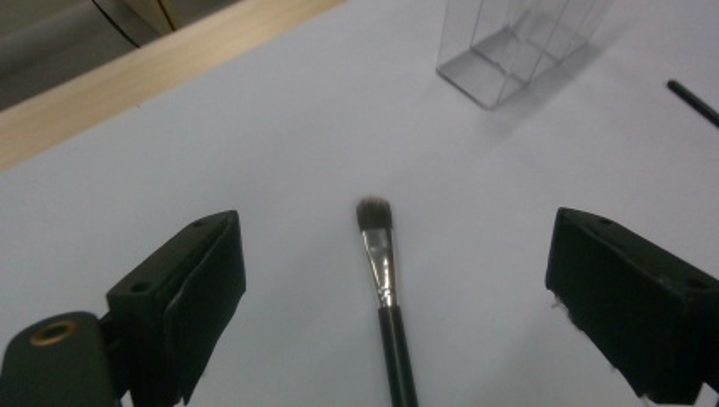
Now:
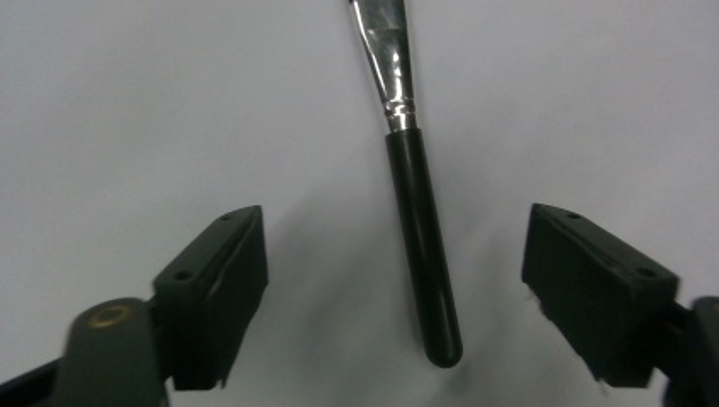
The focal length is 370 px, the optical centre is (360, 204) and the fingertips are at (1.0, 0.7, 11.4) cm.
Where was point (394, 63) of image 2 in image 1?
[384, 266]
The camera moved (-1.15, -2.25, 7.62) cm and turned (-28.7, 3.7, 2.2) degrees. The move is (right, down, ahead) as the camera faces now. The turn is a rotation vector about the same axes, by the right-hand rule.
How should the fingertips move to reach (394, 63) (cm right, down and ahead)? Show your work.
Same point in image 1: (384, 266)
Lens distortion: small
Without the rotation = (384, 266) rotated by (28.7, -3.7, -2.2) degrees = (359, 75)
Disparity in x = 359 - 394 = -35 px
Pixels from centre = 359 - 360 = -1 px
Depth = (focal length * move right - pixels from centre * move ahead) / disparity = (370 * (-1.15) - (-1) * 7.62) / (-35) = (-425.5 - (-7.62)) / (-35) = -417.88 / (-35) = 11.9 cm
Right of the camera = (x - centre x) * depth / focal length = (394 - 360) * 11.9 / 370 = 1.1 cm
Down from the camera = (y - centre y) * depth / focal length = (63 - 204) * 11.9 / 370 = -4.5 cm
Offset = (right, down, depth) - fingertips = (1.1, -4.5, 11.9) - (1.0, 0.7, 11.4) = (0.1, -5.2, 0.5) cm
Would the fingertips close on that exact spot? no
